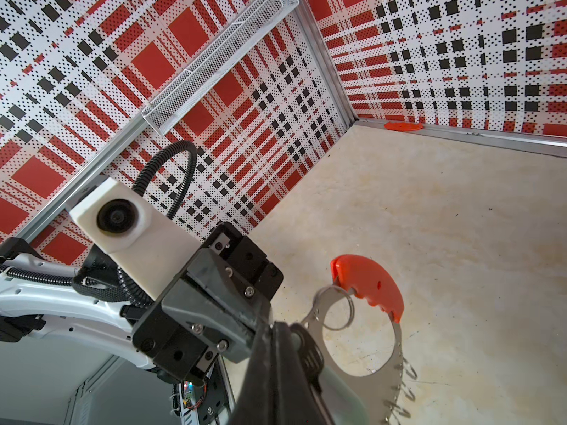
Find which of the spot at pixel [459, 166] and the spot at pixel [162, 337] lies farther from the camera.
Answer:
spot at pixel [459, 166]
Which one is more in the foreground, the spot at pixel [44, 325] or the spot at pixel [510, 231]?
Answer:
spot at pixel [44, 325]
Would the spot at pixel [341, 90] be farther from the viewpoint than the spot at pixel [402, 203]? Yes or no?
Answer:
yes
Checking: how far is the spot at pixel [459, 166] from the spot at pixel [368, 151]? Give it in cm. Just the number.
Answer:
23.4
